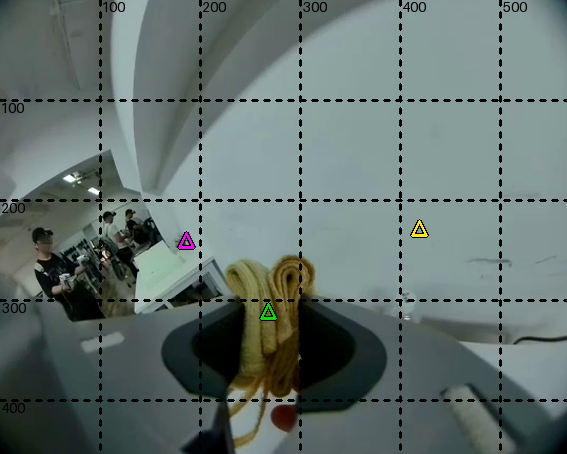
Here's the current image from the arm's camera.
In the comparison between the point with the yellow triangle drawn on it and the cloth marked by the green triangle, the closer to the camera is the cloth marked by the green triangle.
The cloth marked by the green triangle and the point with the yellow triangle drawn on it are 0.228 meters apart.
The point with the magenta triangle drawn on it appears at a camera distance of 1.471 meters.
